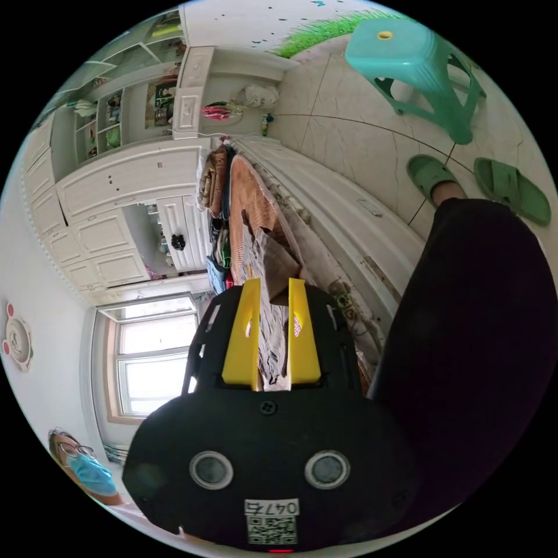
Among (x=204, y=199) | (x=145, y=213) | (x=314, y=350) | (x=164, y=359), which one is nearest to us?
(x=314, y=350)

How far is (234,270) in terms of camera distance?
2.970 feet

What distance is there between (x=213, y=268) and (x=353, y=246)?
1037 millimetres

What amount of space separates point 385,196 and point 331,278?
0.616 m

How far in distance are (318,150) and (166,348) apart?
3086mm

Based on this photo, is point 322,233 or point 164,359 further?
point 164,359

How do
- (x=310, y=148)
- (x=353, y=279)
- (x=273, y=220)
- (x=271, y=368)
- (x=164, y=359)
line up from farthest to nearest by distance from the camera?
(x=164, y=359)
(x=310, y=148)
(x=271, y=368)
(x=273, y=220)
(x=353, y=279)

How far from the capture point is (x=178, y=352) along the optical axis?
211.7 centimetres

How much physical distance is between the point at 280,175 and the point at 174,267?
81.91 inches

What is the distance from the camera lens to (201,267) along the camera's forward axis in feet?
6.521

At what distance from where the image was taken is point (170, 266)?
1890 mm

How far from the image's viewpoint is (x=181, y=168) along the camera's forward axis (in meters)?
1.015

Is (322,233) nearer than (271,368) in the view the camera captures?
Yes

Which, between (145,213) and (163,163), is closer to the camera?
(163,163)

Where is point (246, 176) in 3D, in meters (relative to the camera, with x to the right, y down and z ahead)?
(-0.111, -0.337, 0.453)

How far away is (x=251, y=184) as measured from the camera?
40.1cm

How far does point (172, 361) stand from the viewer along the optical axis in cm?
207.8

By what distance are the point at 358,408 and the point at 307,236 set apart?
0.741ft

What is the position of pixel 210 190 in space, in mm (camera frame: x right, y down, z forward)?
(-341, -444, 677)

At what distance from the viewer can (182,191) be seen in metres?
1.175

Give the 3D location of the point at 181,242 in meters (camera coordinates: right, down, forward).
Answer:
(-1.069, -0.423, 1.541)

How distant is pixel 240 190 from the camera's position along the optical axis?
0.523m

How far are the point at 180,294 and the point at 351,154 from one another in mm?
2397
